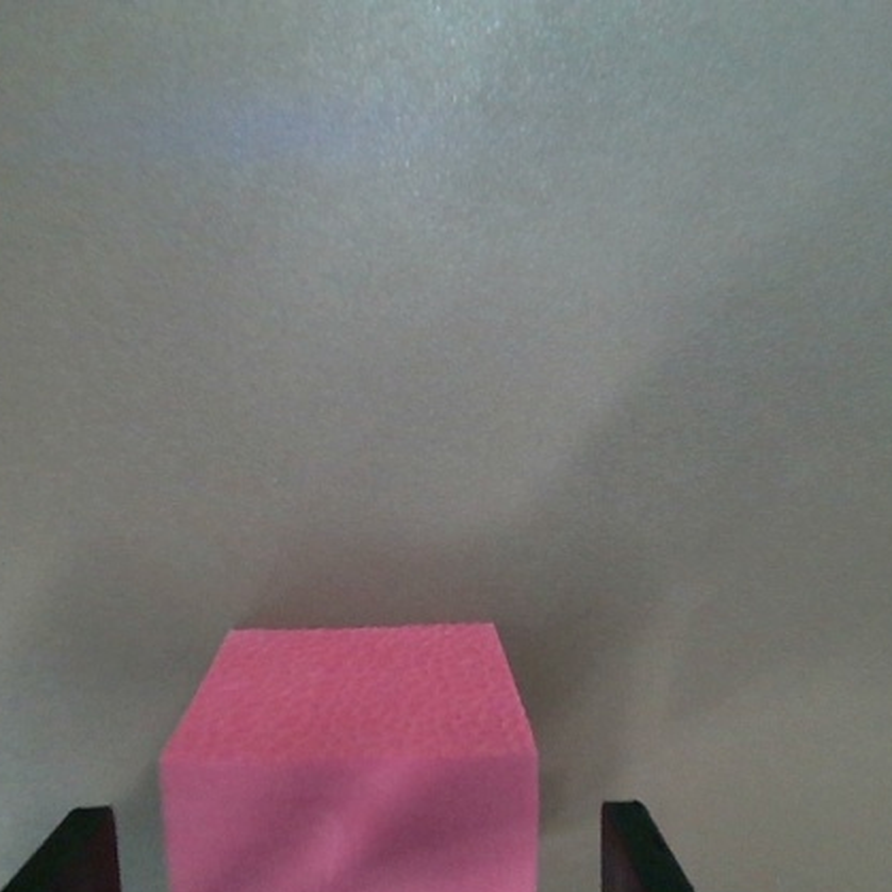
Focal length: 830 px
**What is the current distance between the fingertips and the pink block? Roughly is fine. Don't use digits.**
four centimetres

